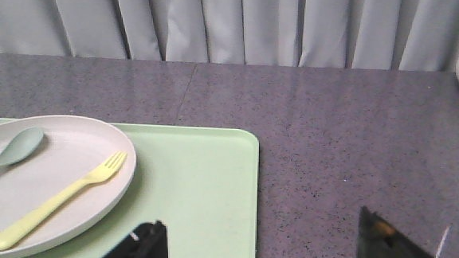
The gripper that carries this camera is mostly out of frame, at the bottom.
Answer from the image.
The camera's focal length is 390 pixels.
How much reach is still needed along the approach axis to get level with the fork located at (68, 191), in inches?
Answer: 11.0 inches
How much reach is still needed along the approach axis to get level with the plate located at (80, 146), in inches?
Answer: 14.3 inches
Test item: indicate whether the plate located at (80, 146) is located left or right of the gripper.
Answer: left
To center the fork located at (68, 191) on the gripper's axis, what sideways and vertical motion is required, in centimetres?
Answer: left 20.4 centimetres, down 13.0 centimetres
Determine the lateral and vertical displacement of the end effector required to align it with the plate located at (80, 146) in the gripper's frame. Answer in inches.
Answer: left 8.7 inches, down 4.3 inches
